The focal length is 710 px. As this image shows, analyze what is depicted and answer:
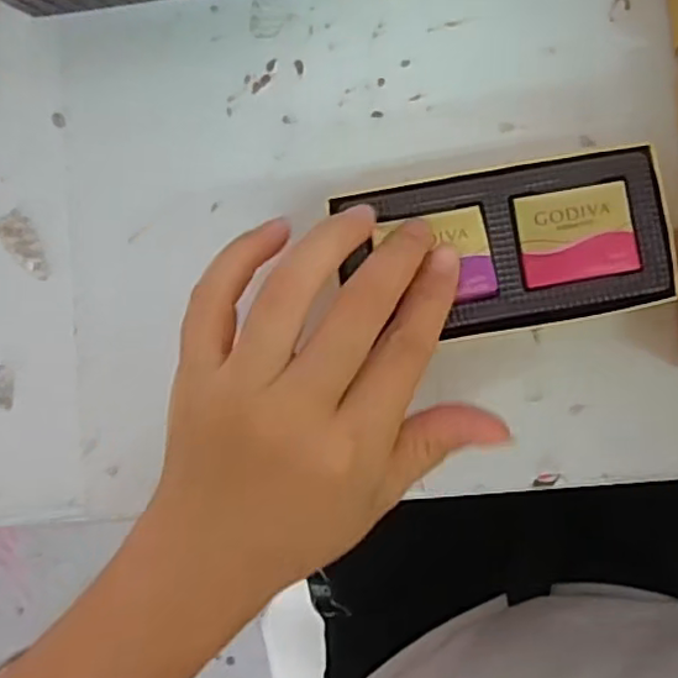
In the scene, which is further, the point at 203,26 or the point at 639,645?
the point at 639,645

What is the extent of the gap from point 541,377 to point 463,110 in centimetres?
10.8

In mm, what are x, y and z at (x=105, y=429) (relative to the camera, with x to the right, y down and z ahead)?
(-86, 32, 294)

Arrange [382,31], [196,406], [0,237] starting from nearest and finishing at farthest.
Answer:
[196,406]
[382,31]
[0,237]

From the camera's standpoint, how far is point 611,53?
25.3 cm

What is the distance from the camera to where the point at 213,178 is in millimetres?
281

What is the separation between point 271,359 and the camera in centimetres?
21.4

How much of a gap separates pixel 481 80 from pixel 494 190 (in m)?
0.055

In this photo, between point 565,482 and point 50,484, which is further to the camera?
point 50,484

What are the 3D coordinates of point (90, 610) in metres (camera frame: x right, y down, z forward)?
(-0.077, 0.085, 0.256)

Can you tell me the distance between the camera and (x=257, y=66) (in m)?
0.274

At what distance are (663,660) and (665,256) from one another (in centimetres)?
17.7

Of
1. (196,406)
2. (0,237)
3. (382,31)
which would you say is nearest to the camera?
(196,406)

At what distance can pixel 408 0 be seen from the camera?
10.38 inches

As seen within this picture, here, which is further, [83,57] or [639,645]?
[639,645]

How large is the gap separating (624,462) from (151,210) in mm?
206

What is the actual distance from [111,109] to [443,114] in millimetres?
130

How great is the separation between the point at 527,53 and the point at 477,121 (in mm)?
33

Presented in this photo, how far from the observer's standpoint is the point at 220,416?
22.1 centimetres

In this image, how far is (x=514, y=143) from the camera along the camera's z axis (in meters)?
0.264

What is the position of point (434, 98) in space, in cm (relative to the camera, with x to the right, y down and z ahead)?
(3.7, -9.4, 26.6)

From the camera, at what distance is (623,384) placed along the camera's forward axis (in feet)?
0.863

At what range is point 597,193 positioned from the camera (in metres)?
0.231
